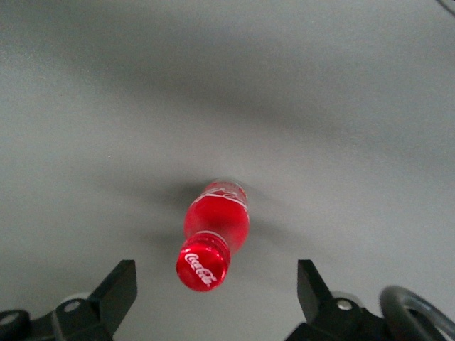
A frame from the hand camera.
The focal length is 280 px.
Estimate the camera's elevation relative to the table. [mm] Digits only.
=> 312
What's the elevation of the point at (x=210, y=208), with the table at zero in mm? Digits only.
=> 129
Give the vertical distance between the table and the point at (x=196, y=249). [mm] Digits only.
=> 184
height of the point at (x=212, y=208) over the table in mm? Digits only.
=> 129
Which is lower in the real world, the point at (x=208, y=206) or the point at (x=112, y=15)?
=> point at (x=112, y=15)
